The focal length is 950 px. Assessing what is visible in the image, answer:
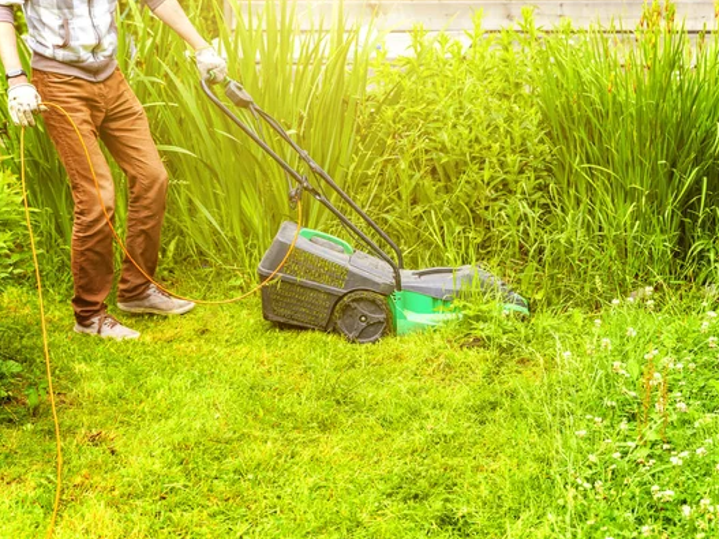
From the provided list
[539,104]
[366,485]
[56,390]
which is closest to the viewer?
[366,485]

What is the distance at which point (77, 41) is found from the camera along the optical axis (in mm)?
3787

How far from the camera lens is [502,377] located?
3645 mm

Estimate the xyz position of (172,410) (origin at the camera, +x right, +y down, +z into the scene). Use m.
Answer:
(-0.69, 0.52, 3.51)

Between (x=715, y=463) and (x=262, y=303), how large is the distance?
2.04m

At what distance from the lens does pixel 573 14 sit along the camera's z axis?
6.23 meters

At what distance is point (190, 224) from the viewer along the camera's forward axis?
484 centimetres

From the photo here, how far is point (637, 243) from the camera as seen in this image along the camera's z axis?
4.05 meters

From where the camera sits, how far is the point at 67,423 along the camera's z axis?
3.39 m

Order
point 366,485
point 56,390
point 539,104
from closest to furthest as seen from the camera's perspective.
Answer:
point 366,485 → point 56,390 → point 539,104

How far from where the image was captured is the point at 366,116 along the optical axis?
4.73 metres

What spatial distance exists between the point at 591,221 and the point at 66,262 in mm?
2591

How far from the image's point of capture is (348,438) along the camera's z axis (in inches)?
130

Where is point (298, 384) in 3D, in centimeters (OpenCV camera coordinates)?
(-24, 45, 372)

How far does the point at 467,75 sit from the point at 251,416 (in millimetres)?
2026

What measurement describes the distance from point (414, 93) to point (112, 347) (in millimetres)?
1836

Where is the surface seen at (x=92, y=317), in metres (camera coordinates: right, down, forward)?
(-1.18, 0.21, 4.20)

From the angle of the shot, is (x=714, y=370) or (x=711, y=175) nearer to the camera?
(x=714, y=370)

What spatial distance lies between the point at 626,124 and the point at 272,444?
2.08 m

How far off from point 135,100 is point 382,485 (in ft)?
7.02

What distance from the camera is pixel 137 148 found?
4167 mm

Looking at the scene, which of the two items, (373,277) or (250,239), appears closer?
(373,277)
